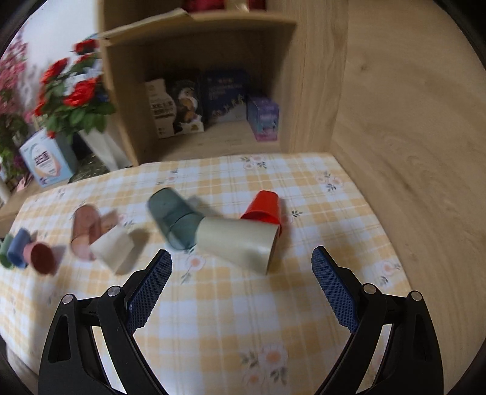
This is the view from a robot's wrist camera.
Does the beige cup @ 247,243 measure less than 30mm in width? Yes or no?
no
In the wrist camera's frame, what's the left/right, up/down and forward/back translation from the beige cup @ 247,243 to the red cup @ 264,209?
right: 25mm, up: 41mm, forward: 34mm
